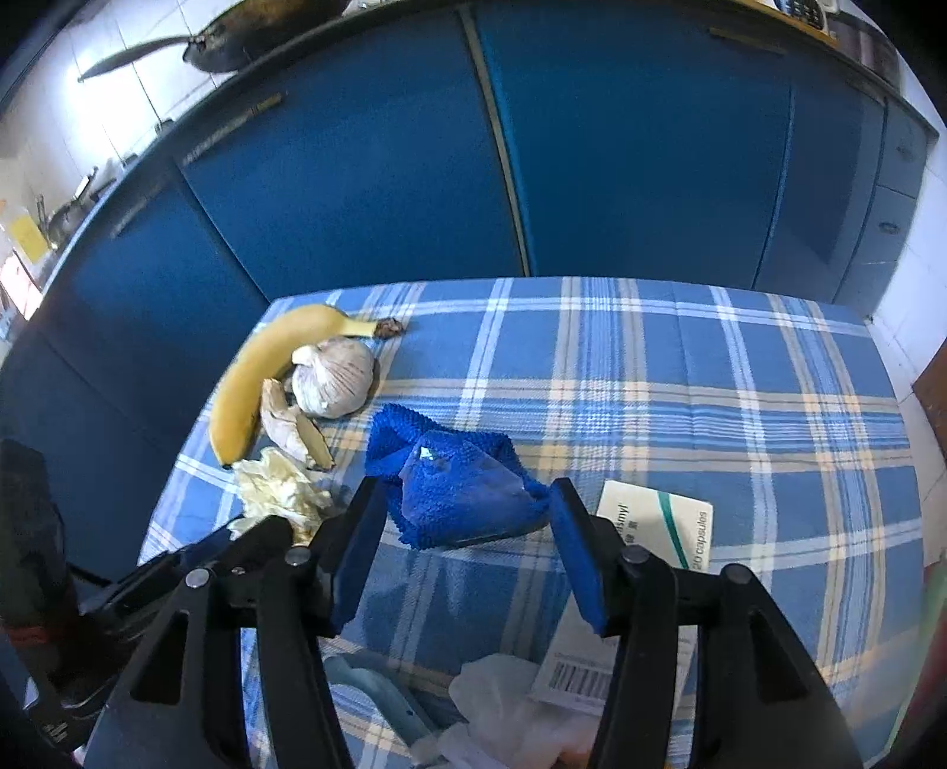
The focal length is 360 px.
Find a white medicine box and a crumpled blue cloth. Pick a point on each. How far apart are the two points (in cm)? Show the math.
White medicine box: at (651, 532), depth ~ 11.5 cm
Crumpled blue cloth: at (456, 484), depth ~ 13.9 cm
Gap across the image ~ 7.4 cm
Depth gap = 13.9 - 11.5 = 2.4 cm
Distance = sqrt(gap across the image**2 + depth gap**2) = sqrt(7.4**2 + 2.4**2) = 7.8 cm
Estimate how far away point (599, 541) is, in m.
0.083
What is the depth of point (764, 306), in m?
0.182
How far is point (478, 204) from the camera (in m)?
0.404
